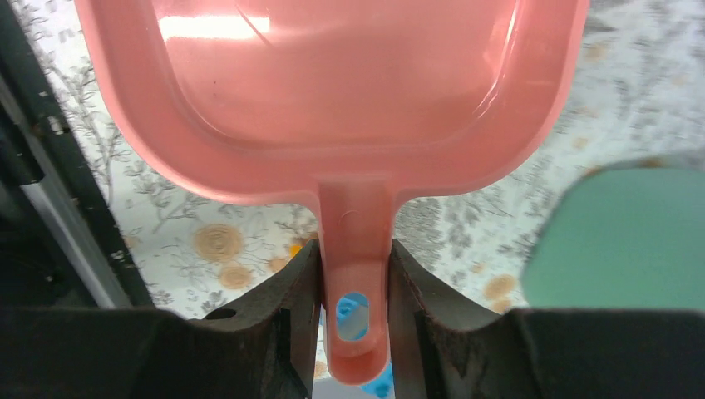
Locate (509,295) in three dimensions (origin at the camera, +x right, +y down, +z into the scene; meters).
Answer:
(0.180, 0.108, 0.420)

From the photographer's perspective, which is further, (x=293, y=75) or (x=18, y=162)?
(x=18, y=162)

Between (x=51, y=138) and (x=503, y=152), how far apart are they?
259 millimetres

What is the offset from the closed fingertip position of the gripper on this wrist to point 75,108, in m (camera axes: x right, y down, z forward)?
(-0.164, -0.074, 0.059)

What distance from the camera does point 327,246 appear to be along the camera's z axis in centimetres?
12.5

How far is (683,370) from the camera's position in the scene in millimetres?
30

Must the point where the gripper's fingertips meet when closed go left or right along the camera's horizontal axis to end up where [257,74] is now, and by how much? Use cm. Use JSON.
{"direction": "left", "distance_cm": 3.4}

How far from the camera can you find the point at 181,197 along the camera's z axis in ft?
0.84

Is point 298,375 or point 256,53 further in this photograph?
point 256,53

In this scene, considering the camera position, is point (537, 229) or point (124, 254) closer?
point (124, 254)

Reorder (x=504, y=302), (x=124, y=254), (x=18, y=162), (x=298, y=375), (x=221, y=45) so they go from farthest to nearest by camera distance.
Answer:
(x=504, y=302) > (x=124, y=254) > (x=18, y=162) > (x=221, y=45) > (x=298, y=375)

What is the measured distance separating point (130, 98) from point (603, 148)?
363 mm

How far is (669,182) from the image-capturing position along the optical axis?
0.30 metres

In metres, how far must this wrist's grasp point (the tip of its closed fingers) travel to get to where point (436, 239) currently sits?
0.21

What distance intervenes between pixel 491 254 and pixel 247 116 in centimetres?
31.2

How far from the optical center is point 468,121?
0.449 ft

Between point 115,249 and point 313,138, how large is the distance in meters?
0.23

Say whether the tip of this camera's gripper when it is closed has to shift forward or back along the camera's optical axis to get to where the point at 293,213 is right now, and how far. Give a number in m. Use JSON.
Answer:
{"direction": "forward", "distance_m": 0.137}

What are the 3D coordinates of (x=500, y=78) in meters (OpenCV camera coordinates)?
(0.054, -0.046, 0.133)

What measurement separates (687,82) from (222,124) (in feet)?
1.24

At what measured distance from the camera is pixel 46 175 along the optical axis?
230 mm

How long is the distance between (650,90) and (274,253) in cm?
34.3

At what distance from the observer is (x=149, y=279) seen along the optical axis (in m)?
0.29

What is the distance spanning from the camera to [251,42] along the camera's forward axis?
12.1cm

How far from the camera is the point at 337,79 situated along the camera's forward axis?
129mm

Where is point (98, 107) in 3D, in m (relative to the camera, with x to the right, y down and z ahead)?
(-0.153, -0.057, 0.212)

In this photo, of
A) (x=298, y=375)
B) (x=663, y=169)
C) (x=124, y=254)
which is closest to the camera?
(x=298, y=375)
